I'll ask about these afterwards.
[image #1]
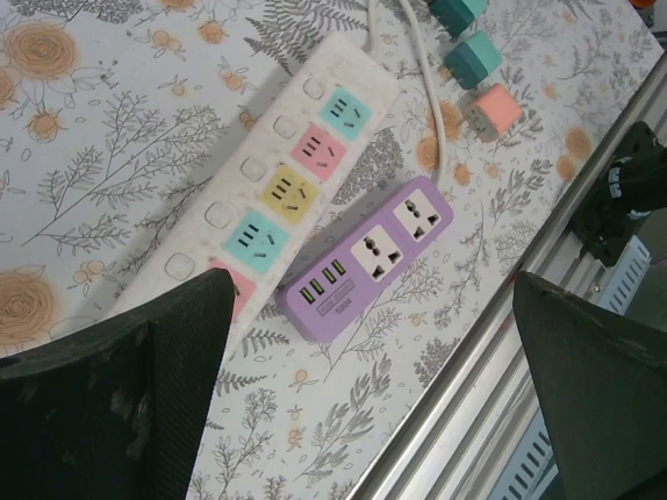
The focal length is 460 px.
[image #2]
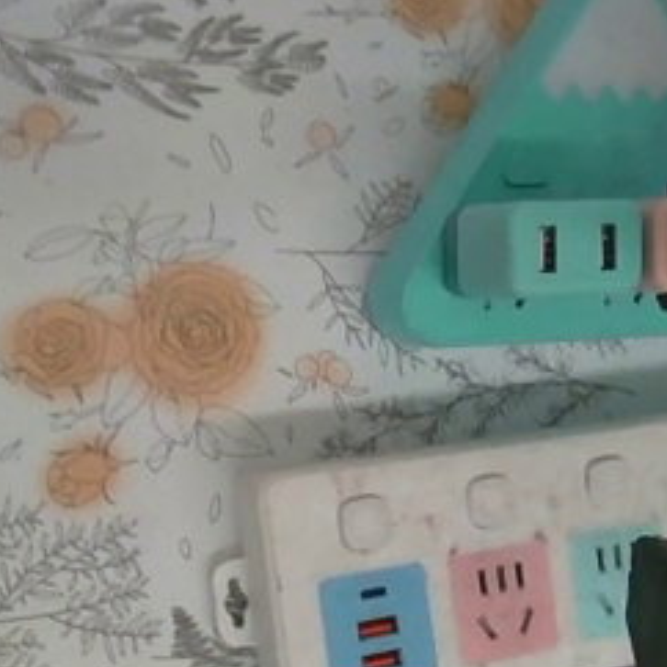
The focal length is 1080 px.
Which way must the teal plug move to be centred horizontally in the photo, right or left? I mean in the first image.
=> left
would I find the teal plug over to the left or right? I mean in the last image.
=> right
